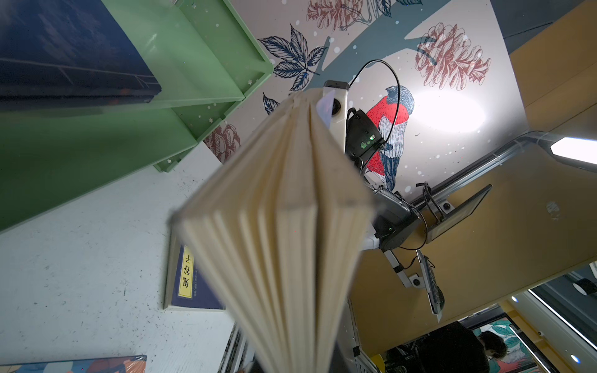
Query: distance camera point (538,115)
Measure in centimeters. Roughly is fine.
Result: 83
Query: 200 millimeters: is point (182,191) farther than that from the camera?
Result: Yes.
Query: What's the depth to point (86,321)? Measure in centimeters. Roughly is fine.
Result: 27
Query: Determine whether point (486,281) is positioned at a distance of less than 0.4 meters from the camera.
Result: No.
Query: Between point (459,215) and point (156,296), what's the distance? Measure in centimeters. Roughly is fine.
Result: 90
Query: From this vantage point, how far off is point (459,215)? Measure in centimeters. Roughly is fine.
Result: 74
